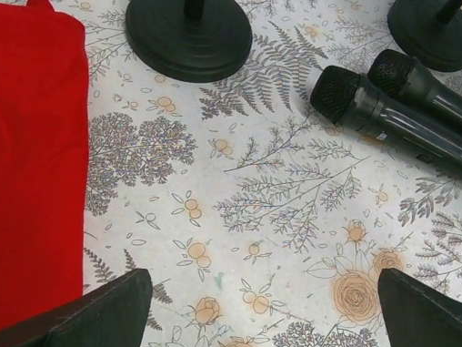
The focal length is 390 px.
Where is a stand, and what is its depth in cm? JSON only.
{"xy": [189, 38], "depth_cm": 33.7}
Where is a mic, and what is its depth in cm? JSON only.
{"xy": [397, 75], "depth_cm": 35.7}
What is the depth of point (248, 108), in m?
0.35
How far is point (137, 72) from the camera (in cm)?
32.9
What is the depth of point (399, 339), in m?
0.13
